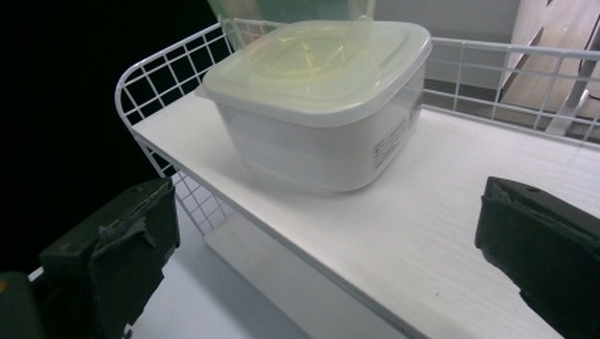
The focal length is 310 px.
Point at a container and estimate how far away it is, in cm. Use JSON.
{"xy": [319, 125], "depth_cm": 14.4}
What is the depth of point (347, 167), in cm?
16.5
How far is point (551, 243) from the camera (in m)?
0.066
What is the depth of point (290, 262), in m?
0.373
